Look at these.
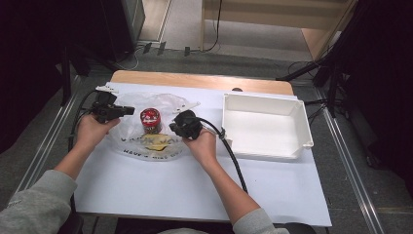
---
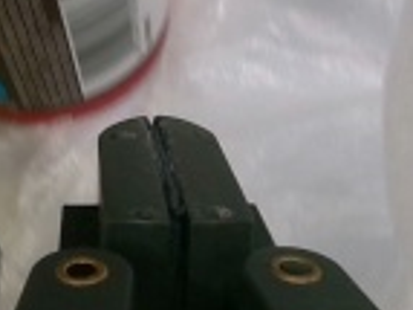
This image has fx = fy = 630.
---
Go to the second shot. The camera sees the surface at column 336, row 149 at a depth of 149 mm.
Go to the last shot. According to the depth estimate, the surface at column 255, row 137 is 149 mm from the camera.
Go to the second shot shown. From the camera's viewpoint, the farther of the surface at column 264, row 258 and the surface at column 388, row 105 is the surface at column 388, row 105.
